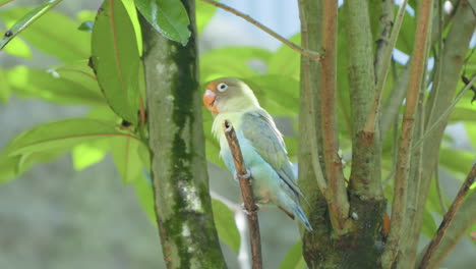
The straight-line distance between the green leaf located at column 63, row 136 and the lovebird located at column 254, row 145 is 6.5 inches.
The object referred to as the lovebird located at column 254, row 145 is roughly 5.7 inches long.
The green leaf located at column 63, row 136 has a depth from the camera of 33.0 inches.
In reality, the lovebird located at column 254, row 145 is 2.0 inches wide.
